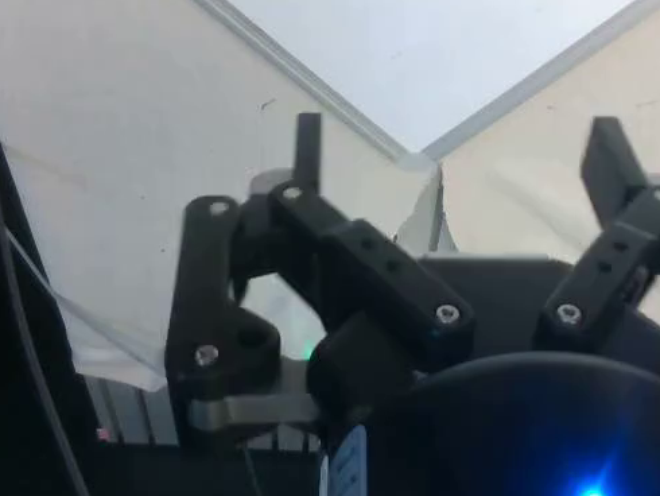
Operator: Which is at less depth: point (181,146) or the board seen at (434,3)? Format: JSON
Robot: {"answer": "board seen at (434,3)"}
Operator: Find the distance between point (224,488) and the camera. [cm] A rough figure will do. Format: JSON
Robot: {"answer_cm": 109}
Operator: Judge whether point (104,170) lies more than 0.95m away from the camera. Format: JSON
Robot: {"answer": false}
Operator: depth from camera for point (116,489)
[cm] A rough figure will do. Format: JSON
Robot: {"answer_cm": 107}
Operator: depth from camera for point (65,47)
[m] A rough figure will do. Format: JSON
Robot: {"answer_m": 0.62}
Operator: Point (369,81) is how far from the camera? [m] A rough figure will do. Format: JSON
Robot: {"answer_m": 0.63}
